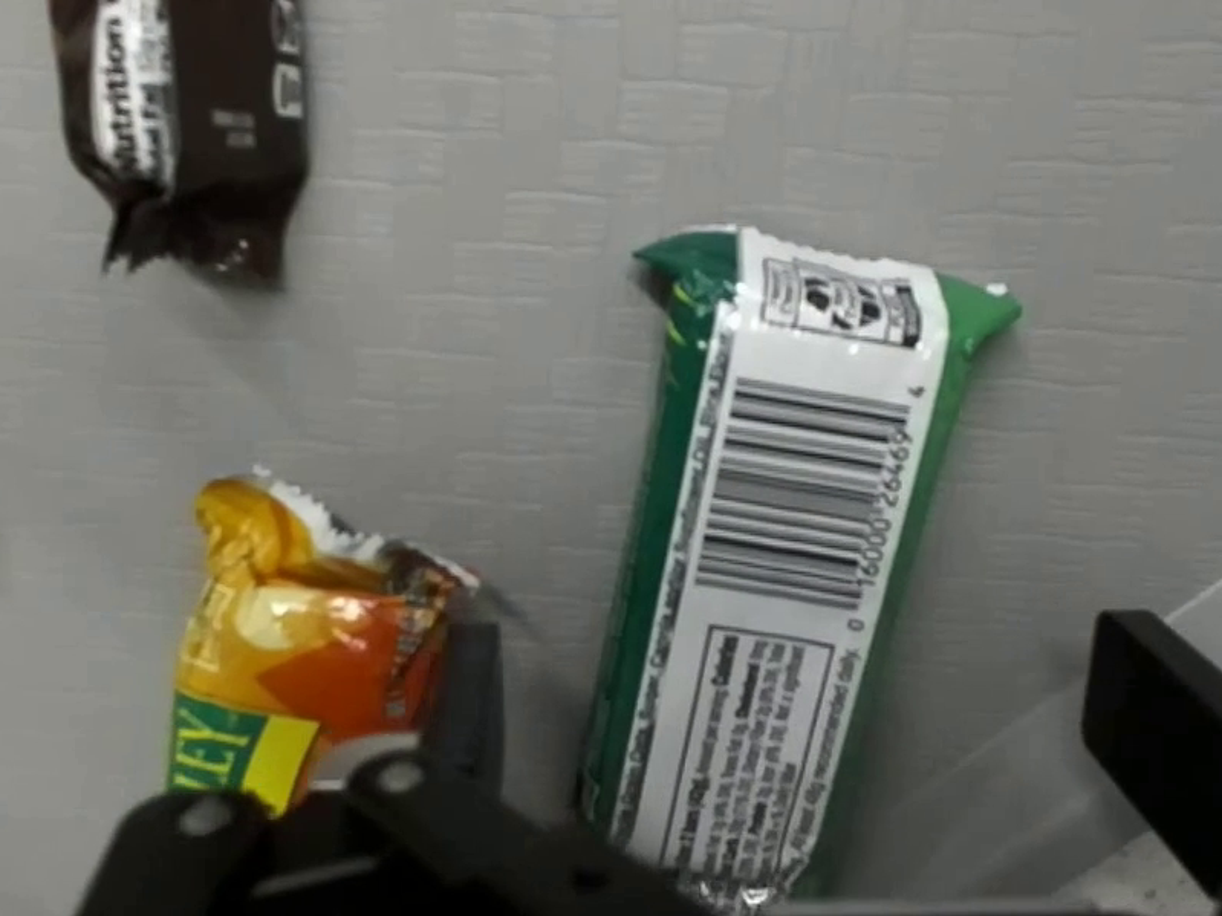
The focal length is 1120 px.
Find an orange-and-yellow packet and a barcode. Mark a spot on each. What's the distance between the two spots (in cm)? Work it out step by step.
Orange-and-yellow packet: pixel (314, 639), depth ≈ 16.9 cm
Barcode: pixel (803, 468), depth ≈ 16.0 cm
Offset across the image ≈ 7.7 cm
Depth offset = 16.9 - 16.0 = 0.9 cm
Distance = sqrt(offset across the image^2 + depth offset^2) = sqrt(7.7^2 + 0.9^2) = 7.8 cm
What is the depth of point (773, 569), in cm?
16.5
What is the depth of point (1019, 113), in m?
0.163
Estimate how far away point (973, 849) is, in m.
0.190
